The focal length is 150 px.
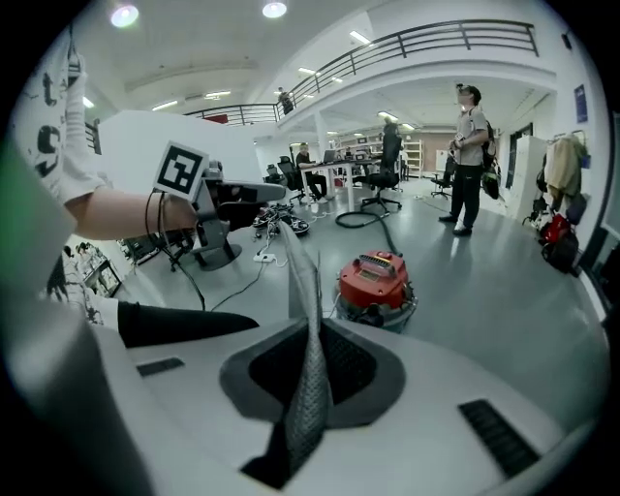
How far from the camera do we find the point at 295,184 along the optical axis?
326.2 cm

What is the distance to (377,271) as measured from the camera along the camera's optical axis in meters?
0.451

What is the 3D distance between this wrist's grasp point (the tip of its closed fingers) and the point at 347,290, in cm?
36.6

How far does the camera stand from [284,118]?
14.820 ft

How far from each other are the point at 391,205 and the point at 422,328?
2.149 metres

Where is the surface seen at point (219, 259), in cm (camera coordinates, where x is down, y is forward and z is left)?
(16.1, 160.8, 120.1)

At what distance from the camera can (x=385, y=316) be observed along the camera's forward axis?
39.2 cm

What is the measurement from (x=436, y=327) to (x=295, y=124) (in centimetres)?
646.4

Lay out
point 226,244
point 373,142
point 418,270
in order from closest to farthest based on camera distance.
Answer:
point 418,270 < point 226,244 < point 373,142

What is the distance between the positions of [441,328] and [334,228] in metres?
1.510

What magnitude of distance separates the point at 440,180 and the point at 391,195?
6.337 feet

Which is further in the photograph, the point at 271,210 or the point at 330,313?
the point at 271,210

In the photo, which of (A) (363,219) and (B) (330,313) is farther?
(A) (363,219)

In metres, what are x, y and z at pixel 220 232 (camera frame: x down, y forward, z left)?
(-0.020, 0.199, 0.147)

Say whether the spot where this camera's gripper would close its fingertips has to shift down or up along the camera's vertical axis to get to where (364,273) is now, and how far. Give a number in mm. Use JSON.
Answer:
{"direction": "down", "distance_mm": 37}

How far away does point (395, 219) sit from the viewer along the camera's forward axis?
5.971ft

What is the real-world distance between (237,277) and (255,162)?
4.175m

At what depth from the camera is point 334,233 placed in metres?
1.710

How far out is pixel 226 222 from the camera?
0.211 meters

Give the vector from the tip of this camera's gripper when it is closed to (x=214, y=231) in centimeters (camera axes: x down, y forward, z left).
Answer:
(-7.6, 8.6, 14.6)

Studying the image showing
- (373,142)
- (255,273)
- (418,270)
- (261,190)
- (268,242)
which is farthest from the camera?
(373,142)

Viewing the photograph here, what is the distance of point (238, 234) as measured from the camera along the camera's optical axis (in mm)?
2211

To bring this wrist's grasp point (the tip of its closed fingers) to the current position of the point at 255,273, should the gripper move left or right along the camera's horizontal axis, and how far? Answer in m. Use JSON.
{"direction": "left", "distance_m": 0.562}

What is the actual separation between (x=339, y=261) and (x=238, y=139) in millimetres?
4576

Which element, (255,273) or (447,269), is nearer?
(447,269)

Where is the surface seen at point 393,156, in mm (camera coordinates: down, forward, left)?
(-1225, 1664, -1056)

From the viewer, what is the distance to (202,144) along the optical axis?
2.517 meters
